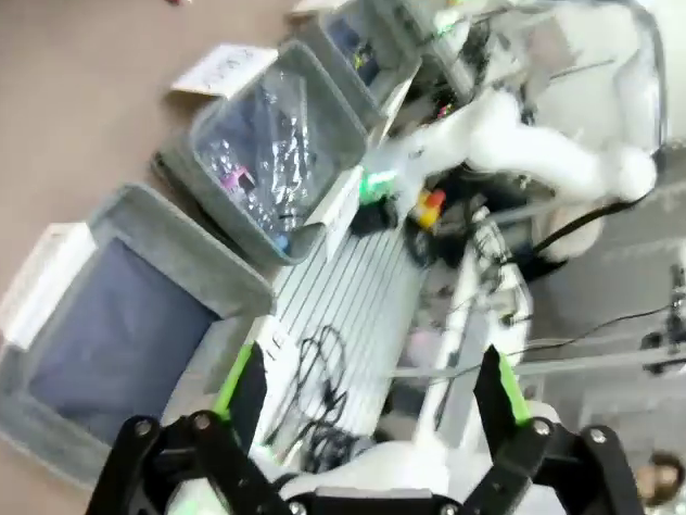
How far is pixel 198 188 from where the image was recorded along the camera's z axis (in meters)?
0.431

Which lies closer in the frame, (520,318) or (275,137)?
(275,137)

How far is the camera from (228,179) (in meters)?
0.478

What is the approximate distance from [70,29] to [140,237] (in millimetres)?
293

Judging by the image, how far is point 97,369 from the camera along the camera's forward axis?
0.358 metres

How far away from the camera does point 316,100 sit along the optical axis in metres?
0.595

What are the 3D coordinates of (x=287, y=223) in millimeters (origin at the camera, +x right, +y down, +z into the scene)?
(-79, -49, 551)

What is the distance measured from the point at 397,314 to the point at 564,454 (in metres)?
0.957

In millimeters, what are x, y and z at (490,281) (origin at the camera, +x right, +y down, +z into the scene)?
(488, 78, 1237)

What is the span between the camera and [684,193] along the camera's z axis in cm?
238.1

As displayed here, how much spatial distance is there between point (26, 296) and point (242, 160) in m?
0.328

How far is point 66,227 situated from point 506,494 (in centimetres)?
39.5

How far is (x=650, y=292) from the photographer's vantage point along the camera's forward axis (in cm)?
229.4

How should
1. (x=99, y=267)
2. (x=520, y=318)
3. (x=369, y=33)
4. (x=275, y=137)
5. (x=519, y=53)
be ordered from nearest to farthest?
(x=99, y=267) → (x=275, y=137) → (x=369, y=33) → (x=520, y=318) → (x=519, y=53)

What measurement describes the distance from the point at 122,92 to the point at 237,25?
0.264m

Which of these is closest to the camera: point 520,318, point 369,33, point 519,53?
point 369,33

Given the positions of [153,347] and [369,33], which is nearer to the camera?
[153,347]

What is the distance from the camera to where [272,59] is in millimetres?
467

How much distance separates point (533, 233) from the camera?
2341 mm

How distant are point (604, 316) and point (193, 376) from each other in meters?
2.978

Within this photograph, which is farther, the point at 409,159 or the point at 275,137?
the point at 409,159

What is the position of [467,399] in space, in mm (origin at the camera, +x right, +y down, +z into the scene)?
(351, 397, 1017)

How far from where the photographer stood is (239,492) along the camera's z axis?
72 mm
